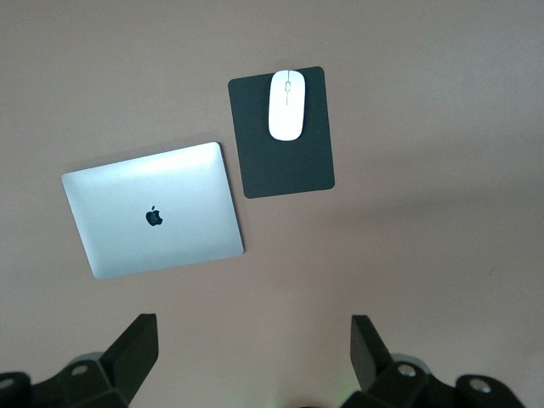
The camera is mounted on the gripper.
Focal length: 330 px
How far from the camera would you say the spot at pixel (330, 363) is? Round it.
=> 26 inches or so.
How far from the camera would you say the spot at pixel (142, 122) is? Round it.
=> 23 inches or so.
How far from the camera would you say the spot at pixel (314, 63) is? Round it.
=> 22 inches or so.
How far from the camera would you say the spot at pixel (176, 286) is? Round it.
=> 25 inches or so.
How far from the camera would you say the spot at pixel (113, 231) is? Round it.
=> 24 inches or so.
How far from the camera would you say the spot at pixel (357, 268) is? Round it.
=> 24 inches or so.
